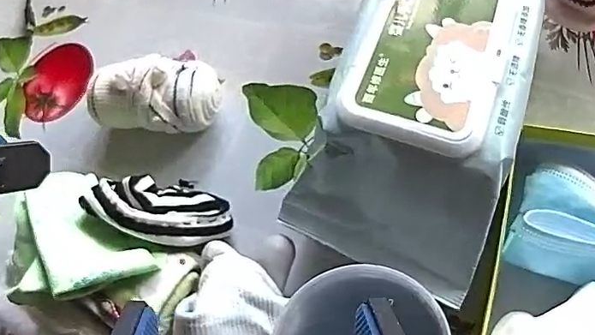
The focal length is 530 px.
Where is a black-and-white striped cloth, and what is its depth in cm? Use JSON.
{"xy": [184, 215], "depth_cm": 25.8}
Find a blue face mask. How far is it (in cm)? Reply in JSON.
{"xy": [574, 230], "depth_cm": 20.2}
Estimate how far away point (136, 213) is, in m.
0.252
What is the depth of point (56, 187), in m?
0.283
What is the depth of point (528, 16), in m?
0.214
